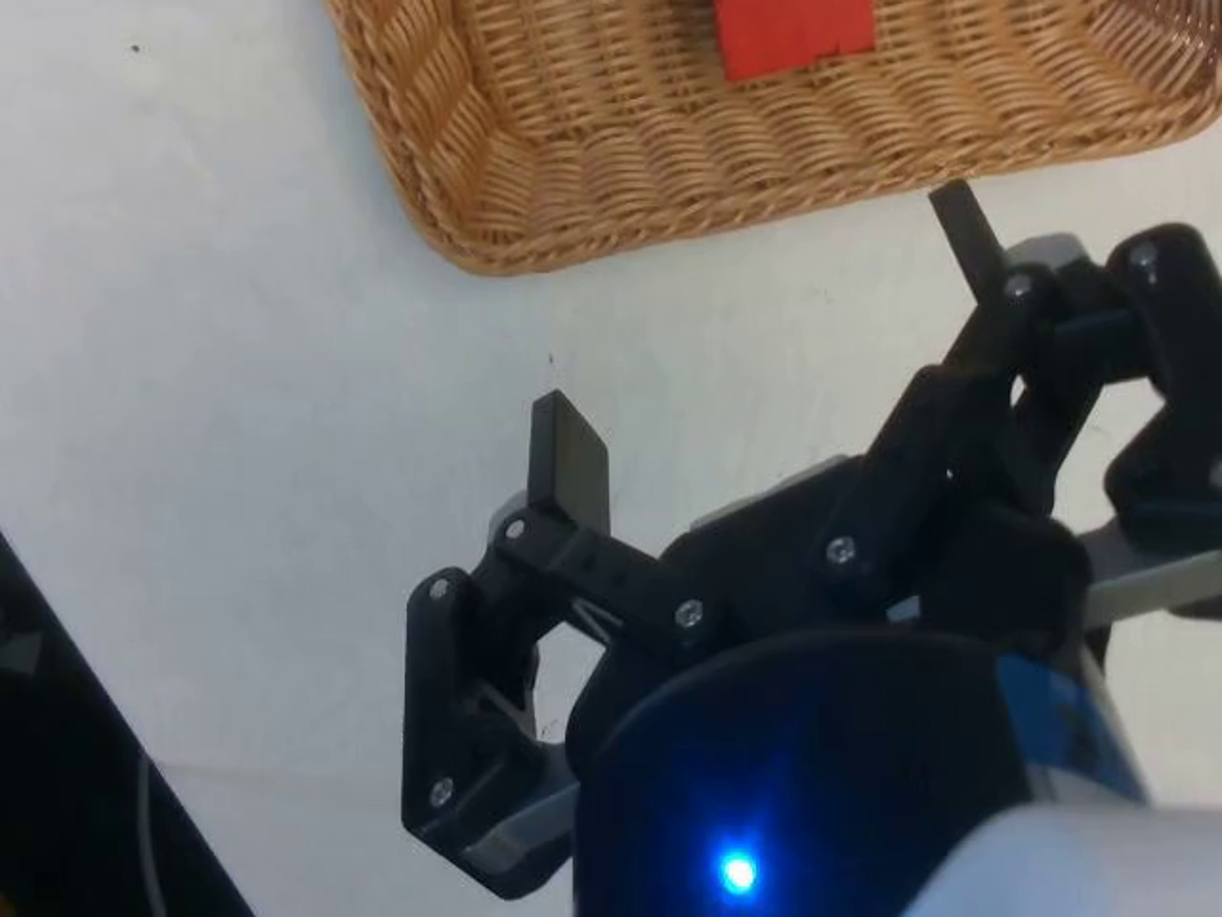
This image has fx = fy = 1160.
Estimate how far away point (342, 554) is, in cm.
60.0
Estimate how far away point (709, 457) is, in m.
0.562
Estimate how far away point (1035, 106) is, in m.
0.417
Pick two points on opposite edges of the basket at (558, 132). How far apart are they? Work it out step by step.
Actual size ≈ 27.5 cm
Edges: (379, 137), (1179, 137)
Size in pixels = 1179 - 379 = 800 px
